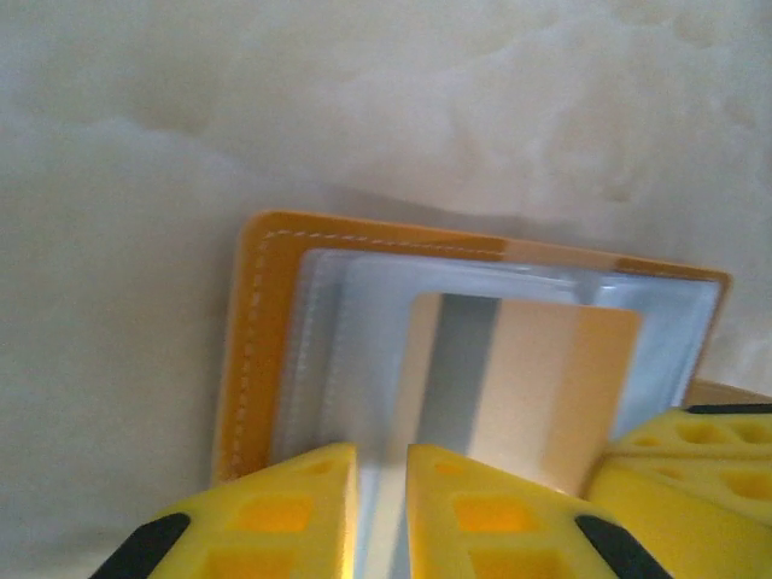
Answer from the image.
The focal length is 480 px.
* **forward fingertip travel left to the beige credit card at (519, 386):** 24 mm
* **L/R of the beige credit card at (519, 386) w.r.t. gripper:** right
